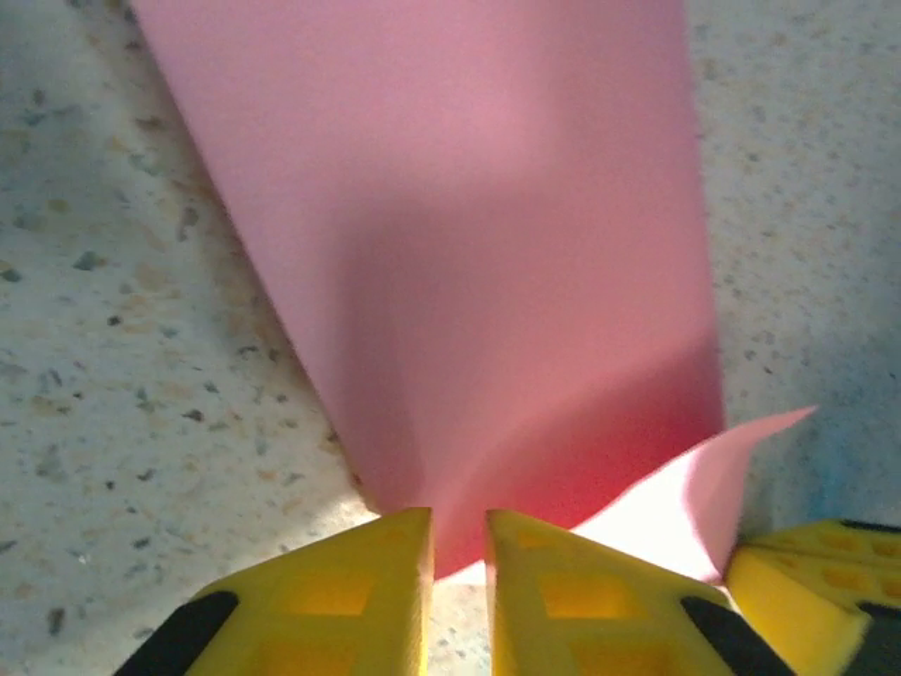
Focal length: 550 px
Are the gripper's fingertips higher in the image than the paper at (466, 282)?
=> no
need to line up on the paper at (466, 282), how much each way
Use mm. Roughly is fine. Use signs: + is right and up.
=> [+1, +37]
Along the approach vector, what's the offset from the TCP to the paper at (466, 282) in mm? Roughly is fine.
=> 25
